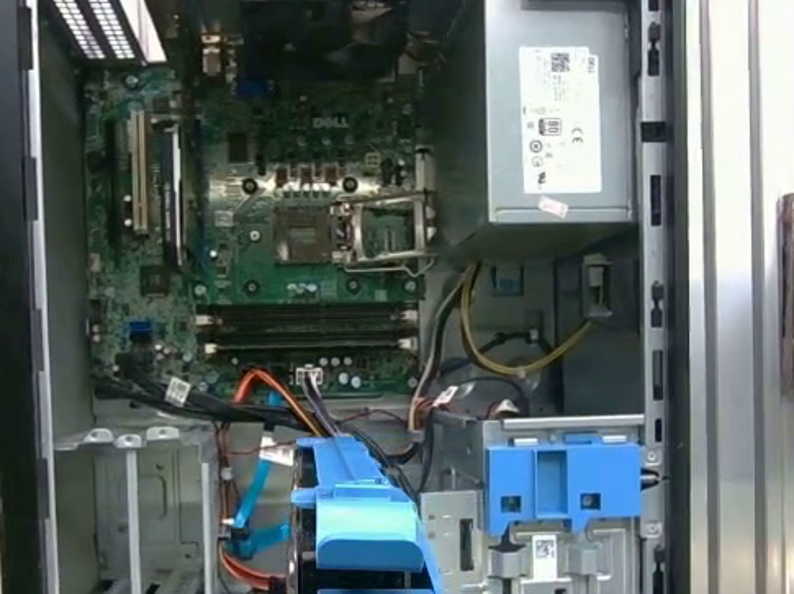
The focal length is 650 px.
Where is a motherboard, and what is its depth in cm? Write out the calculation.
Position in the image: (261, 208)
Opposite edges: (88, 230), (427, 234)
Size in pixels = √((427 - 88)² + (234 - 230)²) = 339 px
True size ≈ 24.6 cm
Depth = focal length · true size / size in pixels = 650 · 24.6 / 339 = 47.2 cm
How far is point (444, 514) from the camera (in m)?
0.345
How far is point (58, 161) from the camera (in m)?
0.417
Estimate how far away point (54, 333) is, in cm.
39.9
